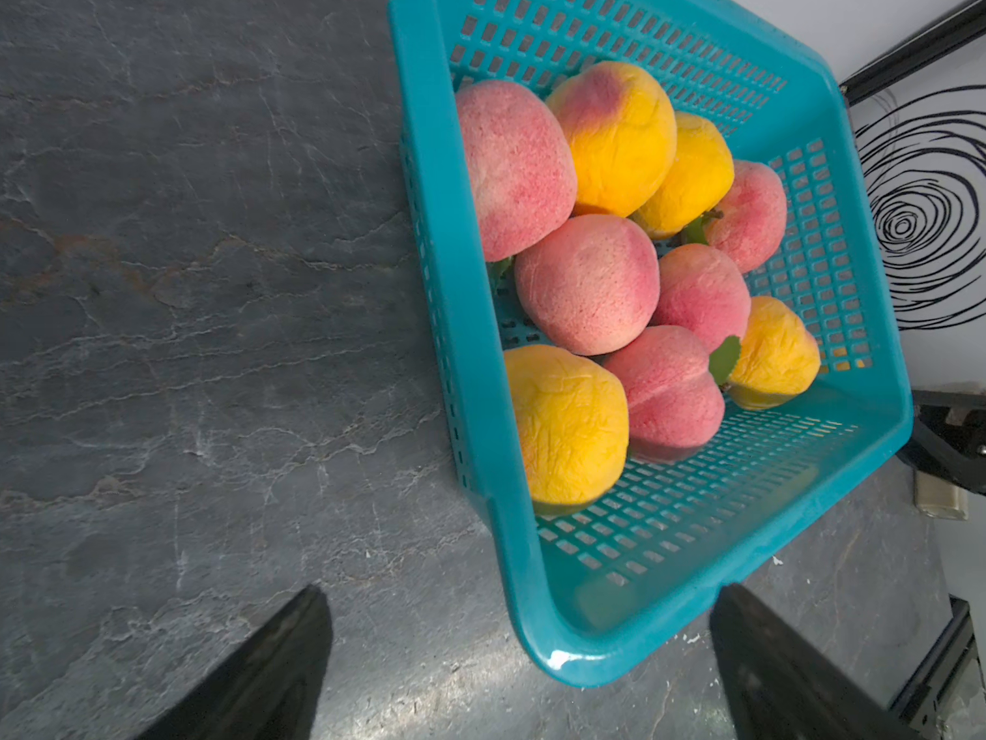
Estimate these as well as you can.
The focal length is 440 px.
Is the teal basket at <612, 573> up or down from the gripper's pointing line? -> down
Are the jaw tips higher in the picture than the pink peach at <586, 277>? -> no
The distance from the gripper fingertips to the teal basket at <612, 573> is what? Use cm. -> 7.9
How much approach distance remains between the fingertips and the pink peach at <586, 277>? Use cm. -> 14.2
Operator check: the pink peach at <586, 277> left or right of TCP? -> right
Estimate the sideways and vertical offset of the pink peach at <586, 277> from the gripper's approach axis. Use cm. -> right by 3.2 and up by 2.4
